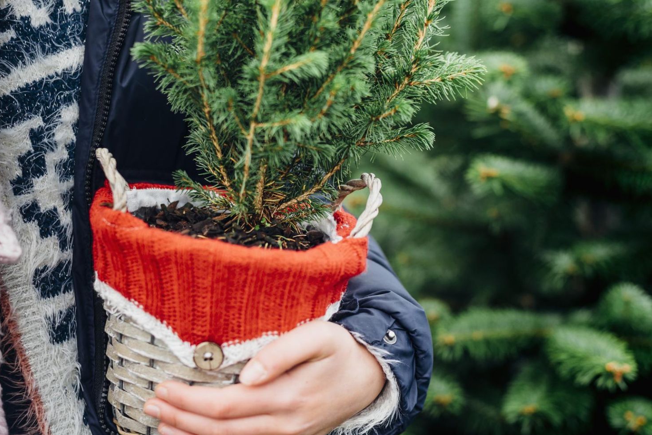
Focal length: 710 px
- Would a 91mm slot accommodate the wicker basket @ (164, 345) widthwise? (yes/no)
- No.
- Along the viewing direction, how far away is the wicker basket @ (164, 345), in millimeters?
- Looks like 431mm.
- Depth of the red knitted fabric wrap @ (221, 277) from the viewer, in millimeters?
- 405mm.
